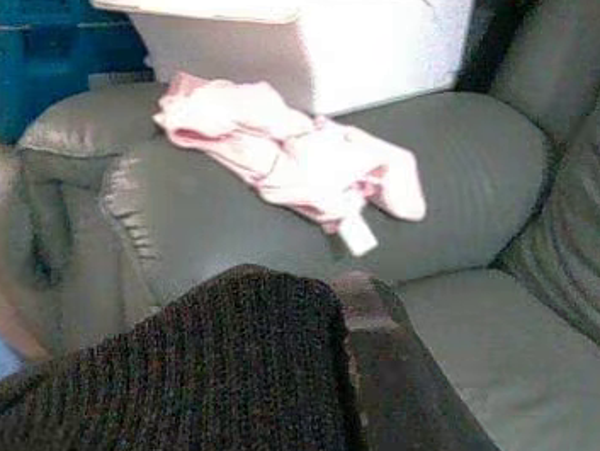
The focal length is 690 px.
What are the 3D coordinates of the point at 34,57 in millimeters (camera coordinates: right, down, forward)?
(-337, -213, 857)

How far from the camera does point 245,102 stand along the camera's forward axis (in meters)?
0.712

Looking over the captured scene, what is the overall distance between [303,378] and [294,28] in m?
0.669

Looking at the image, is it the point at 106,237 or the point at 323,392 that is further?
the point at 106,237

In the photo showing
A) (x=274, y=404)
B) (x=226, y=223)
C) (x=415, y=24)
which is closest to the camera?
(x=274, y=404)

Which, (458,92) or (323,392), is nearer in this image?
(323,392)

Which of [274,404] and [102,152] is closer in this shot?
[274,404]

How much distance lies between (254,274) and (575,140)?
884 mm

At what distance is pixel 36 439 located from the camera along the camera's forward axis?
0.215 feet

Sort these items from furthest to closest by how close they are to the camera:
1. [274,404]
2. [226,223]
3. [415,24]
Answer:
1. [415,24]
2. [226,223]
3. [274,404]

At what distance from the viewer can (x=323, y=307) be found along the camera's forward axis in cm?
8.3

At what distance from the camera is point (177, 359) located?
0.072m

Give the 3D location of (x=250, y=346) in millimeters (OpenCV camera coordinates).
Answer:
(-5, 13, 73)

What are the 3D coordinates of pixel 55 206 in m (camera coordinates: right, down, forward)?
(-0.295, -0.022, 0.805)

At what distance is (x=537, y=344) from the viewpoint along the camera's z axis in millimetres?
758

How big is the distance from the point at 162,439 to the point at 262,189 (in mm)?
598

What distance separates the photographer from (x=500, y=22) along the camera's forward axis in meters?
1.025

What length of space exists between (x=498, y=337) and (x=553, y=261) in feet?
0.470

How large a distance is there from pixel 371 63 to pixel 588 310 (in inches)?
14.67

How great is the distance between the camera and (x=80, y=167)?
0.731 m

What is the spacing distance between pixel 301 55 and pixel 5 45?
15.05 inches

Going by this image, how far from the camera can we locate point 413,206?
0.746m

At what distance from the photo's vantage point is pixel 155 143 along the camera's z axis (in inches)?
27.48
